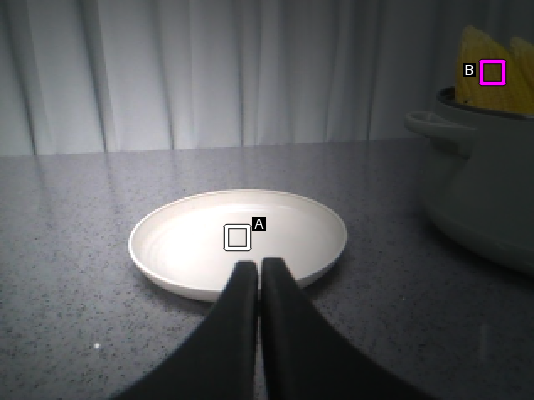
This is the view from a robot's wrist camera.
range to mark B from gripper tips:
373 mm
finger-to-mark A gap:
299 mm
